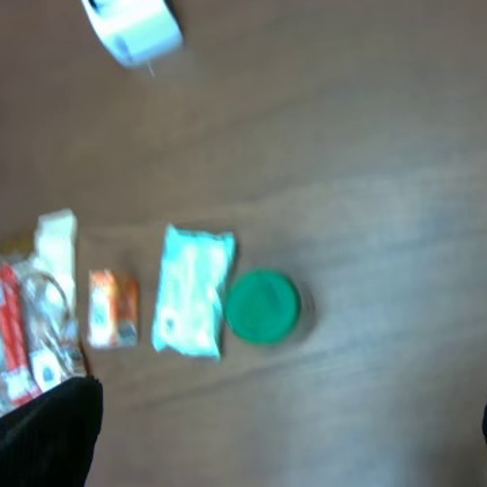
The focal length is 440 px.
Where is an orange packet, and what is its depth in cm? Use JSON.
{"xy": [114, 296], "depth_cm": 45.3}
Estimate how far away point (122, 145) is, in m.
0.537
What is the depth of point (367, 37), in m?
0.493
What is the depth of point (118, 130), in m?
0.542
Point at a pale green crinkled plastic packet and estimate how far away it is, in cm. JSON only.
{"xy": [198, 250], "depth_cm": 46.0}
